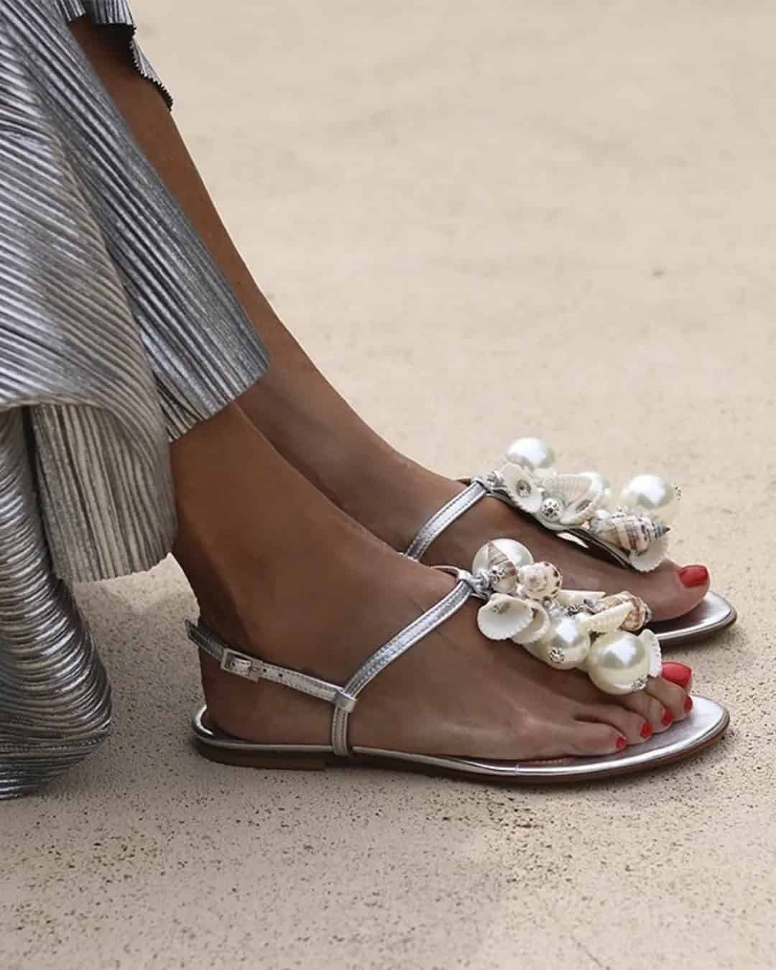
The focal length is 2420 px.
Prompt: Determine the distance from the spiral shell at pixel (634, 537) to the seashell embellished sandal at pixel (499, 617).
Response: 0.134 metres

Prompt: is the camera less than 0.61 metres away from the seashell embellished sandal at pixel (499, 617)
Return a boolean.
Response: false

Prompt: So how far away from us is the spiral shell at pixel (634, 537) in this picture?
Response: 1.227 metres

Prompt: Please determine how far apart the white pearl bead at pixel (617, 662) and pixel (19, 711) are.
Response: 0.273 metres

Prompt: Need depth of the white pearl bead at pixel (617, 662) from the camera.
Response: 1.111 metres

